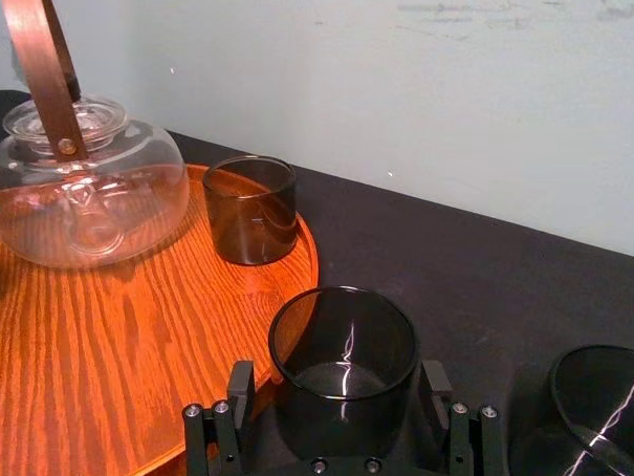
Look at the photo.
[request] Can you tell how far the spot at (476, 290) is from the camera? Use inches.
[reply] roughly 11.3 in
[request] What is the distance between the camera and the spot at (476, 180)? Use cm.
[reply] roughly 37.0 cm
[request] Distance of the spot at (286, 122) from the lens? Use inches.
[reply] roughly 17.7 in
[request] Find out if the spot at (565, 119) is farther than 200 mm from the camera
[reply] yep
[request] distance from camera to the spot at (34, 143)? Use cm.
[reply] roughly 27.4 cm
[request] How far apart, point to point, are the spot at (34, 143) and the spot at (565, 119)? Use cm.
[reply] roughly 37.9 cm
